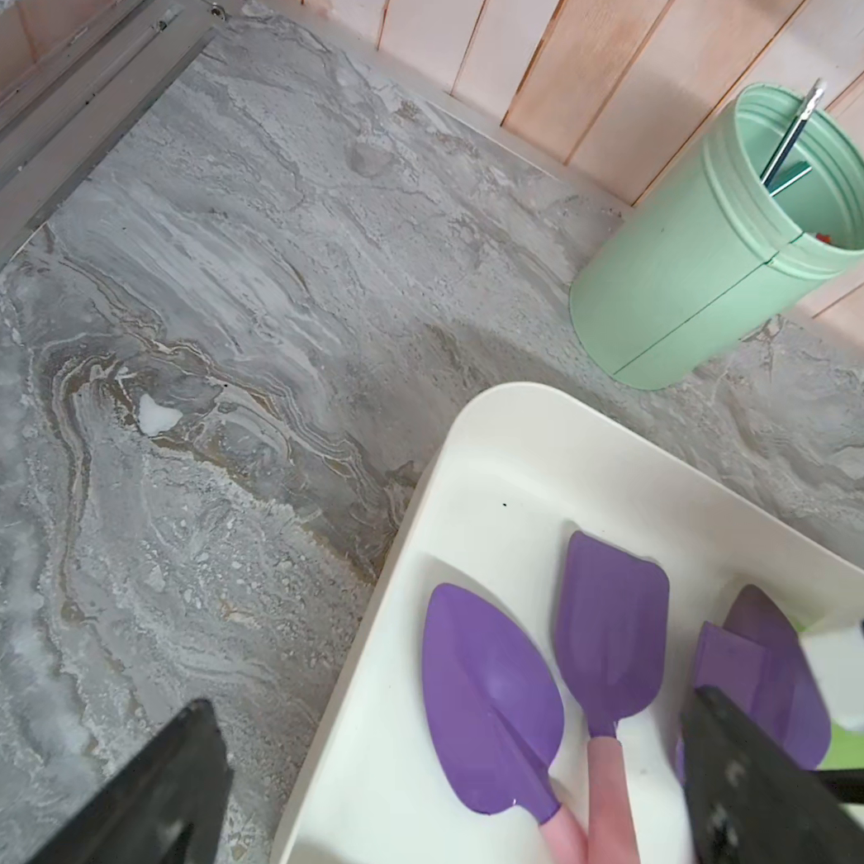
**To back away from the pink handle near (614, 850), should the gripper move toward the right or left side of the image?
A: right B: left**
B: left

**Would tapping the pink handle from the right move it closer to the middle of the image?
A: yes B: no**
A: yes

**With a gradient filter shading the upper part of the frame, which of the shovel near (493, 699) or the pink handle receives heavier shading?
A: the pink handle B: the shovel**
B: the shovel

